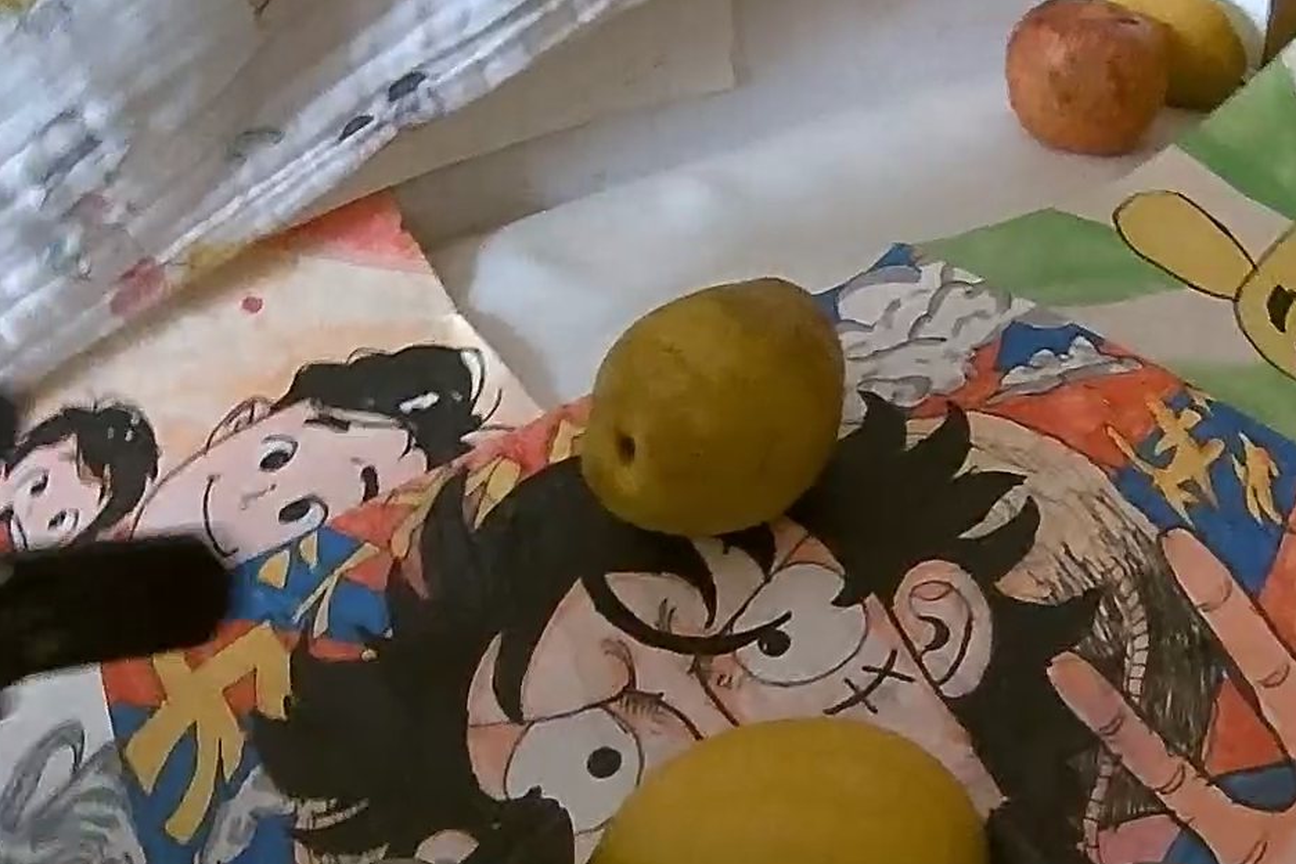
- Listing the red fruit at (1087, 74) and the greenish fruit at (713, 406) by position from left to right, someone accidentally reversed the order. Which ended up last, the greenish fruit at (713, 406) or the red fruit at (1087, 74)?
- The greenish fruit
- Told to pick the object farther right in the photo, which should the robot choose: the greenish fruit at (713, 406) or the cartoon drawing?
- The cartoon drawing
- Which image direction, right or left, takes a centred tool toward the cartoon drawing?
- Right
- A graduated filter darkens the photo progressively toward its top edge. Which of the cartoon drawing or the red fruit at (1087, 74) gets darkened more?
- The red fruit
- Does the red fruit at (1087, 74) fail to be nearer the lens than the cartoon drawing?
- Yes
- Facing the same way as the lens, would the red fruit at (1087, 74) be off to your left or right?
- Right
